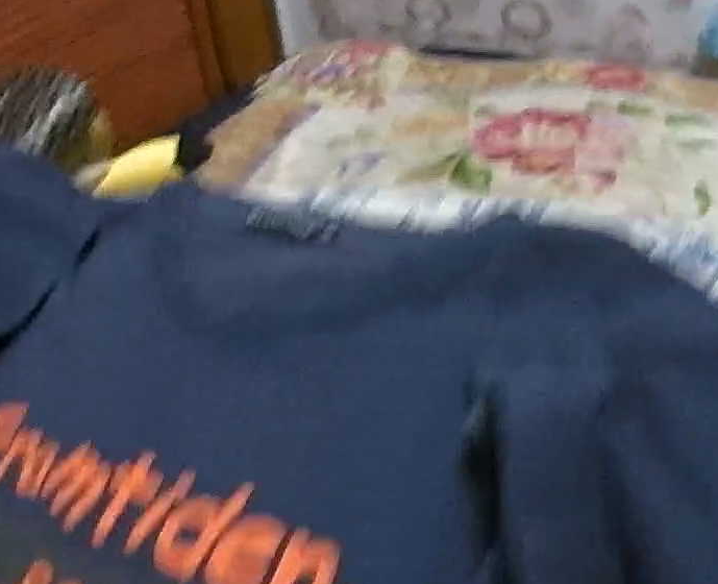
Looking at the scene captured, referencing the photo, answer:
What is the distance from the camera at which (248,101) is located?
4.157ft

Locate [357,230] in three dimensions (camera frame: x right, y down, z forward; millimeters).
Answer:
(-1, -28, 300)

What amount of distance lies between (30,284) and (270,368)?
170 mm

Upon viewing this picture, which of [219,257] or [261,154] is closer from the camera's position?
[219,257]

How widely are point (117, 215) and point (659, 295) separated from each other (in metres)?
0.290

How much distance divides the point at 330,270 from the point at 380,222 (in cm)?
4.4

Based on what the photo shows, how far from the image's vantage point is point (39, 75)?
40.4 centimetres

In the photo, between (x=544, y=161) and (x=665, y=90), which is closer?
(x=544, y=161)

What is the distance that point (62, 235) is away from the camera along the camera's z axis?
33.8 cm

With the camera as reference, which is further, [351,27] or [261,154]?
[351,27]

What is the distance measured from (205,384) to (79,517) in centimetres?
6.8

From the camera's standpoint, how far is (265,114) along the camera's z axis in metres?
1.183

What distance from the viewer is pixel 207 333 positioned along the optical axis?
261 millimetres

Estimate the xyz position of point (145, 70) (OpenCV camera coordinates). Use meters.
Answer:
(-0.430, -0.447, 1.173)

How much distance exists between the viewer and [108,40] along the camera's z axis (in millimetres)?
1075

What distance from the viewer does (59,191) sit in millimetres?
354

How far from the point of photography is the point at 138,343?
0.267m

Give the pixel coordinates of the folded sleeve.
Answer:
[555, 520]
